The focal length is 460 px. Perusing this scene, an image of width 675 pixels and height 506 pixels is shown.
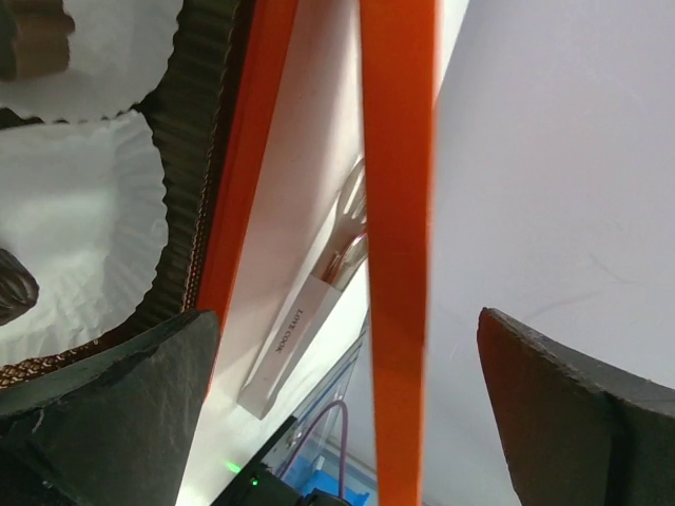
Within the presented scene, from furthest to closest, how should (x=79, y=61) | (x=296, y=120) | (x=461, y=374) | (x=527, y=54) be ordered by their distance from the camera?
(x=461, y=374) > (x=527, y=54) > (x=296, y=120) > (x=79, y=61)

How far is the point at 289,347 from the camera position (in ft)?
1.246

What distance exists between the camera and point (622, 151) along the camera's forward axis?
490 millimetres

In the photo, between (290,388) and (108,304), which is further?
(290,388)

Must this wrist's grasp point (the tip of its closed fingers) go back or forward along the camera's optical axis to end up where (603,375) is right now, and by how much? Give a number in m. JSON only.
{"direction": "back", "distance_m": 0.064}

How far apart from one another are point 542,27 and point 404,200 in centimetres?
46.9

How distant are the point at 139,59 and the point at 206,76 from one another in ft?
0.066

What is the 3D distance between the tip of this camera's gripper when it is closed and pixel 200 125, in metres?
0.078

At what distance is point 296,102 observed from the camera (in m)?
0.266

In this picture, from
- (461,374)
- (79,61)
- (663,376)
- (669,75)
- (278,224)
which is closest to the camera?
(79,61)

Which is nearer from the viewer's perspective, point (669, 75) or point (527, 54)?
point (669, 75)

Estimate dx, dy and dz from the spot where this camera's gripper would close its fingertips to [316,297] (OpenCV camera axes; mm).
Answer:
(-19, 18, 236)

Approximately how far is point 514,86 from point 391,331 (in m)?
0.468

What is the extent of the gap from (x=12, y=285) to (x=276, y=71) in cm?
10.6

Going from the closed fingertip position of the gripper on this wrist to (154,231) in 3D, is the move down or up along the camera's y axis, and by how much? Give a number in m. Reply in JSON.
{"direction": "up", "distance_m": 0.028}

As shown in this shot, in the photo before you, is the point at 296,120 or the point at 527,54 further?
the point at 527,54

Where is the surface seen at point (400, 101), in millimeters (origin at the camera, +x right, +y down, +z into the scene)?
(16, -39, 119)

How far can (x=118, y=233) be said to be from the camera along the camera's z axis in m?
0.168

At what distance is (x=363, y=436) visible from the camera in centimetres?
85.7

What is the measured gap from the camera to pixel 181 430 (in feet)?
0.391

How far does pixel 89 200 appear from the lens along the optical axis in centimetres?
15.9

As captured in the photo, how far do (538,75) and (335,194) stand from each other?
299 millimetres

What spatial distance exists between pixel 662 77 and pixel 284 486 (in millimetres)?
588

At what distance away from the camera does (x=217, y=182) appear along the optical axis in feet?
0.528

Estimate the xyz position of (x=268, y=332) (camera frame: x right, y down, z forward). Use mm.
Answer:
(-57, 66, 380)

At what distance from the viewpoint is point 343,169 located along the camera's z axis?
0.370 meters

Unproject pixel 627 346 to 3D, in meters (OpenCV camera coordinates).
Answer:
(0.364, 0.117, 0.561)
